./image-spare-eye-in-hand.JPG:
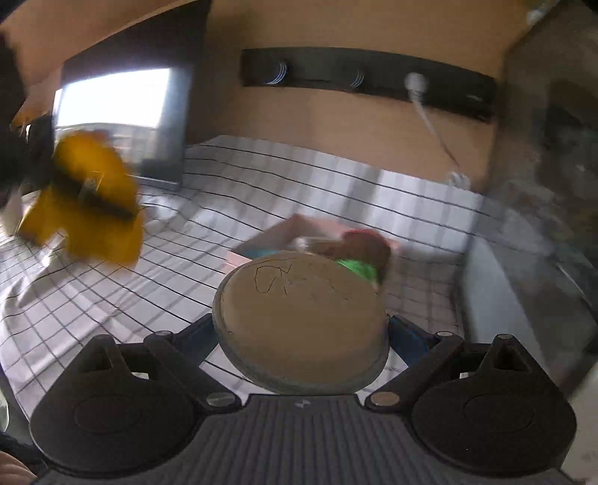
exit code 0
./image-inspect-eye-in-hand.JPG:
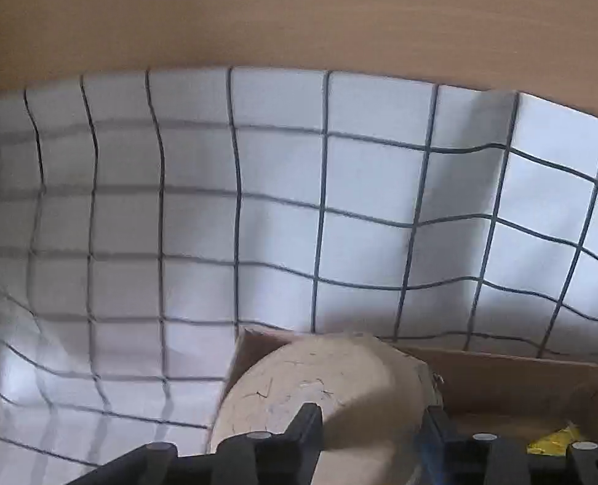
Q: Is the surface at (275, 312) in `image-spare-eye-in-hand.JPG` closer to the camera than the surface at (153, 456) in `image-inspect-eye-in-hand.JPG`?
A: No.
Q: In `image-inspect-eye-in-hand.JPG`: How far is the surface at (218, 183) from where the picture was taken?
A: Around 24.2 centimeters.
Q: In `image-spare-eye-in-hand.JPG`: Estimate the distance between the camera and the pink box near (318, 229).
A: Around 49.1 centimeters.
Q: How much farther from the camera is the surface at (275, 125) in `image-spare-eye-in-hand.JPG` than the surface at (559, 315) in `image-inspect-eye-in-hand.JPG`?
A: 31.6 centimeters.
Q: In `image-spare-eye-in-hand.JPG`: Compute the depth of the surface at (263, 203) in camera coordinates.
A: Around 54.5 centimeters.
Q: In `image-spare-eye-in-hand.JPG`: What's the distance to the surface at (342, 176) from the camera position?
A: Around 50.2 centimeters.
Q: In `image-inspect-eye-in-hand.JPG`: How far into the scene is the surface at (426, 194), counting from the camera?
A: Around 21.0 centimeters.
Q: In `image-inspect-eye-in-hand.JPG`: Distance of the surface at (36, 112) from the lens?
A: Around 24.9 centimeters.
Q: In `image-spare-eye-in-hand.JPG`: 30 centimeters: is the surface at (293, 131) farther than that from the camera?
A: Yes.
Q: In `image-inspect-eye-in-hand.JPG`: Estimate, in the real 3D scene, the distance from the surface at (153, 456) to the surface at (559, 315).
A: Around 21.6 centimeters.
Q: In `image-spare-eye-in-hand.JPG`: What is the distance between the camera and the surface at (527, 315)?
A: Around 17.2 centimeters.
